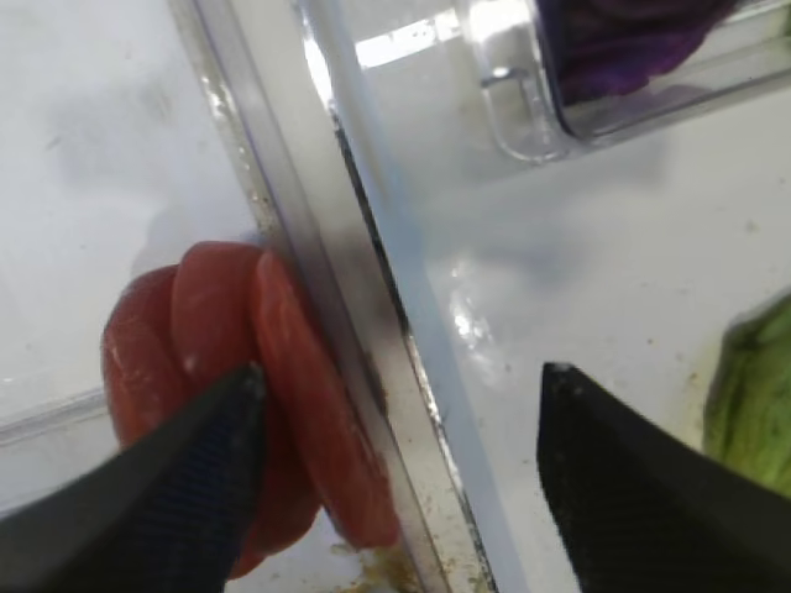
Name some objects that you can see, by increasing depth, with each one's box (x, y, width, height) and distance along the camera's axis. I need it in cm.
- red sausage: [101, 266, 88, 180], 13.7 cm
- red sausage: [252, 252, 147, 297], 13.8 cm
- red sausage: [172, 242, 148, 334], 14.3 cm
- purple cabbage: [539, 0, 198, 104], 16.2 cm
- clear plastic container: [457, 0, 334, 163], 17.1 cm
- green leafy vegetable: [704, 296, 87, 202], 17.9 cm

